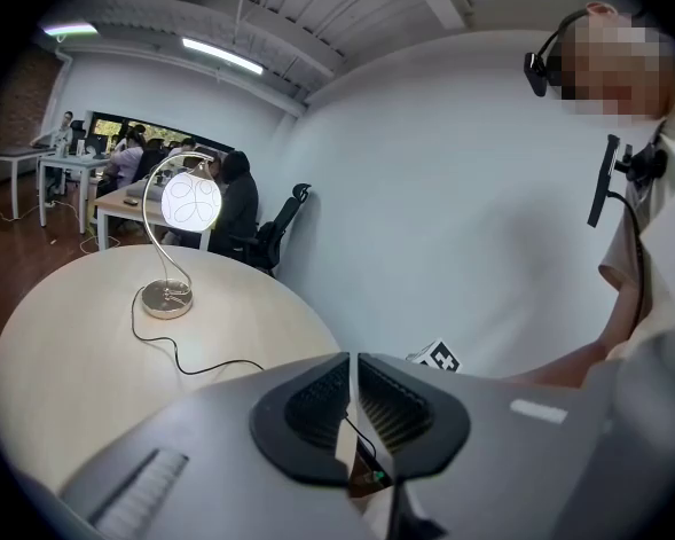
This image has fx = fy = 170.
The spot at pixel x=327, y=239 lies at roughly 125.9 centimeters from the camera.
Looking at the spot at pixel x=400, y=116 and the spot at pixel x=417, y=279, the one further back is the spot at pixel x=400, y=116.
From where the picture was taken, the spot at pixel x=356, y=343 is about 91.6 centimeters away.
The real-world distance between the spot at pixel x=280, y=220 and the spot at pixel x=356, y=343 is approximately 120.0 centimeters.
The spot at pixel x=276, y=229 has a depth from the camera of 144.2 centimeters.
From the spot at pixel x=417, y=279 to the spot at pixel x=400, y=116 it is 107.8 centimeters.
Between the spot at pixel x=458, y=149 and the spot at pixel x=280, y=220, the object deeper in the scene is the spot at pixel x=280, y=220.
